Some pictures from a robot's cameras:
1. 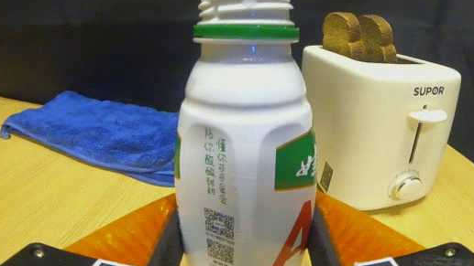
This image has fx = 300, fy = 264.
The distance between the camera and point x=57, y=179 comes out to 29.8 cm.
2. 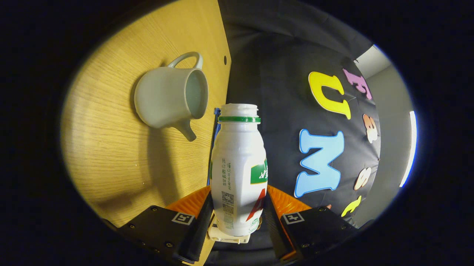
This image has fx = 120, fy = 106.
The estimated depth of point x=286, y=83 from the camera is 51.4 cm.
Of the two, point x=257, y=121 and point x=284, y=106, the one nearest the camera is point x=257, y=121.
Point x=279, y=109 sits 50.3 cm from the camera.
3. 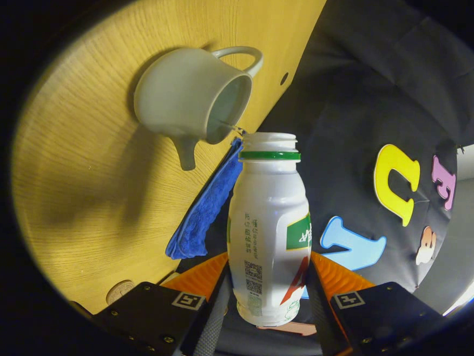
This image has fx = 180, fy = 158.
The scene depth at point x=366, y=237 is 42.6 cm.
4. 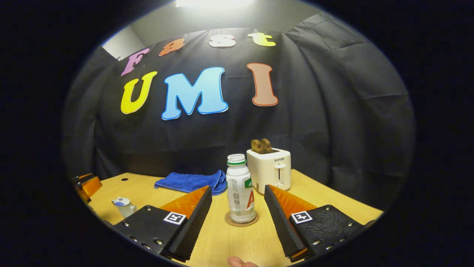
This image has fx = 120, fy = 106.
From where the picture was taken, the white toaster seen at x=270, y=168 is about 33.7 cm away.
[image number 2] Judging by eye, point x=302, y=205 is 7.7 cm from the camera.
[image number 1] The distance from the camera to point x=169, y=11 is 38.0 cm.
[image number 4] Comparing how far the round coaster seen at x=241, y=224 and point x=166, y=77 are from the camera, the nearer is the round coaster seen at x=241, y=224.
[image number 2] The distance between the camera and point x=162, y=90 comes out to 9.6 cm.
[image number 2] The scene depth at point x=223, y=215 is 9.7 cm.
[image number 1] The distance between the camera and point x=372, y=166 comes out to 23.3 cm.
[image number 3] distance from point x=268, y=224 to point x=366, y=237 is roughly 57.9 cm
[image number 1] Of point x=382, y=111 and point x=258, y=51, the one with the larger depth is point x=382, y=111.
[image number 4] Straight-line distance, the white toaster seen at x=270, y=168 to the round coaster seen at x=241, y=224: 20.3 cm.
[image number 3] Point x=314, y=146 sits 52.4 cm from the camera.
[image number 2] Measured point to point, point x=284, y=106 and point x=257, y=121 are 47.3 cm apart.
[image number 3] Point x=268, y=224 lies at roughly 7.9 cm from the camera.
